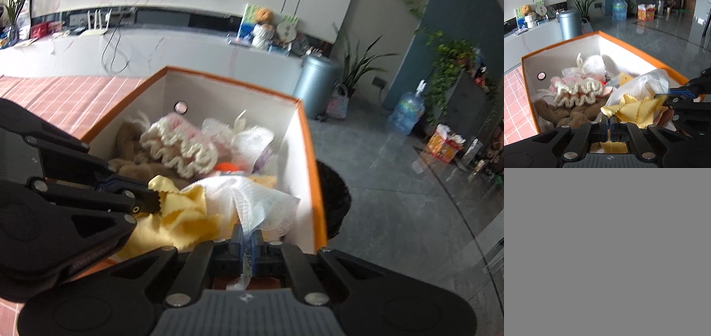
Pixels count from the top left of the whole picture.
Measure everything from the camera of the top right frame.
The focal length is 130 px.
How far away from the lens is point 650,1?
2.503m

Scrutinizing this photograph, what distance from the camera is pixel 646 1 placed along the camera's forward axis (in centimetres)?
240.8

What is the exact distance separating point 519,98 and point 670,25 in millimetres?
2671

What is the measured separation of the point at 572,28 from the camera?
1348 millimetres

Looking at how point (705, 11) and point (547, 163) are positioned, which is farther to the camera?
point (705, 11)

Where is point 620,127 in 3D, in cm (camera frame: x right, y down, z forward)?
(1.0, 3.6, 10.5)

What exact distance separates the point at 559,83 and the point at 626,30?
6.089ft

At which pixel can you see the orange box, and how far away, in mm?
[627,55], 290 mm

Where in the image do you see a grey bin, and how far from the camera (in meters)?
(570, 23), 1.303 meters

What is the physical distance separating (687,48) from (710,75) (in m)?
1.698

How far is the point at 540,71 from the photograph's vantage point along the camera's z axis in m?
0.290

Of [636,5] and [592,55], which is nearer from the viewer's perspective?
[592,55]

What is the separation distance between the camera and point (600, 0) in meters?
1.993

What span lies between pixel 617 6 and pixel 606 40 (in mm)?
2148

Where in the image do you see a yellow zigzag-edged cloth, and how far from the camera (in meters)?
(634, 108), 0.140 meters

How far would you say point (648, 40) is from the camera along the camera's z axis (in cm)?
158.7

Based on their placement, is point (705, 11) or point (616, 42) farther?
point (705, 11)

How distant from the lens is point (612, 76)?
36.6 centimetres

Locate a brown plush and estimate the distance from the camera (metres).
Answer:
(567, 114), 0.191 metres

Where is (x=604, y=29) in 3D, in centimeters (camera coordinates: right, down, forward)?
(-4.2, -80.3, 184.4)

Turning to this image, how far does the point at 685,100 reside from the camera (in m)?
0.126
